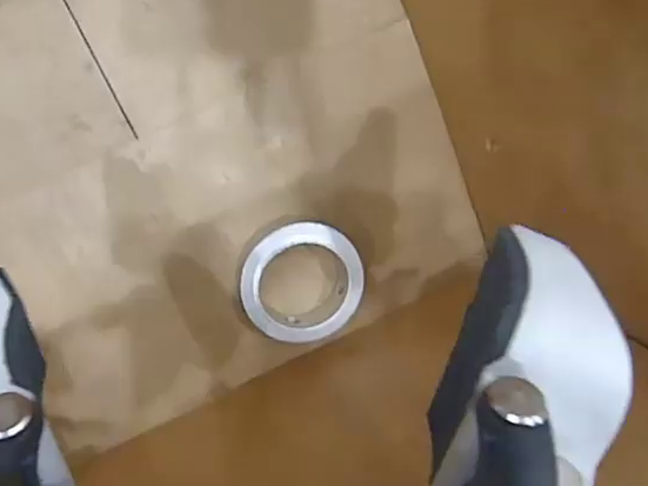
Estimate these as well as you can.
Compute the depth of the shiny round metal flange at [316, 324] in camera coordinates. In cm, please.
about 24.0 cm
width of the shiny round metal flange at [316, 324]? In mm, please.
about 51 mm
